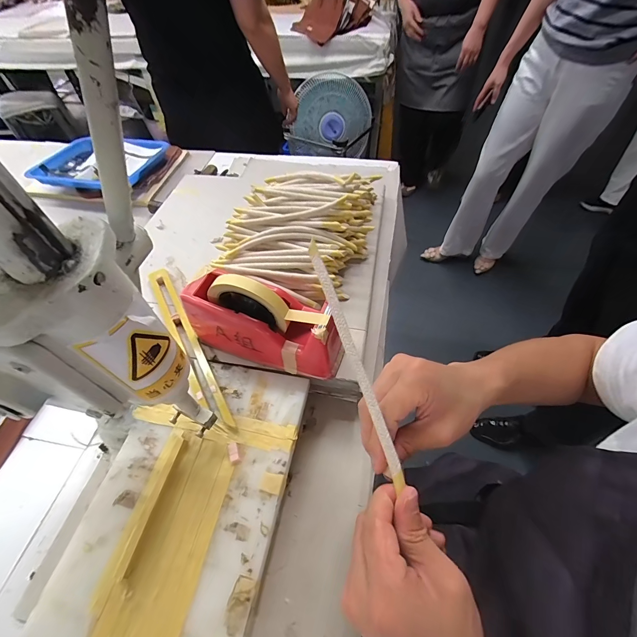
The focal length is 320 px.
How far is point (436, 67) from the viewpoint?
4.602ft

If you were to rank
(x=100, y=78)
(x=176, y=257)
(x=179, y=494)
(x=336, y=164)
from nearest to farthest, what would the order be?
(x=100, y=78) → (x=179, y=494) → (x=176, y=257) → (x=336, y=164)

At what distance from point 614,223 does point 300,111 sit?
1.238 m

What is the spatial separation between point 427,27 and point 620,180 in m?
1.129

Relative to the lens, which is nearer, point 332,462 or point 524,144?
point 332,462

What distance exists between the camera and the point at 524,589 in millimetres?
261

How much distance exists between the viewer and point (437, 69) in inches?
55.40

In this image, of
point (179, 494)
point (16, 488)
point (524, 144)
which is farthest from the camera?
point (524, 144)

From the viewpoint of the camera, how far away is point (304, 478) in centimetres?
41.3

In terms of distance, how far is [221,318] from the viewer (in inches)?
15.44

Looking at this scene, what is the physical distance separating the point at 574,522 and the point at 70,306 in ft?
1.239

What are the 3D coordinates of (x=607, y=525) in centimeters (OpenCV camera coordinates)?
(20.7, 14.8, 23.3)

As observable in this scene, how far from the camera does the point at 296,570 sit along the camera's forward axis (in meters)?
0.357

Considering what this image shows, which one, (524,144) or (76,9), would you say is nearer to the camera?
(76,9)

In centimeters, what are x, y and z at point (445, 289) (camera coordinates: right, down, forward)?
(57.8, -13.1, 147.3)

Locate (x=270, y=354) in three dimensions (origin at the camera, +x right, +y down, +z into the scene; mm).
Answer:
(-61, 46, 413)

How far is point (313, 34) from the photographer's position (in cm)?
142.1

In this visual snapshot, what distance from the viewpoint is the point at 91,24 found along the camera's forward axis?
151 mm

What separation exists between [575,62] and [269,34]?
2.775 feet

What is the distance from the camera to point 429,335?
137.1 cm

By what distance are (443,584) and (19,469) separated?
1.735 ft

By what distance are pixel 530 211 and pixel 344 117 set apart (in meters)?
0.915

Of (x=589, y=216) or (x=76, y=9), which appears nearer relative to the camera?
(x=76, y=9)
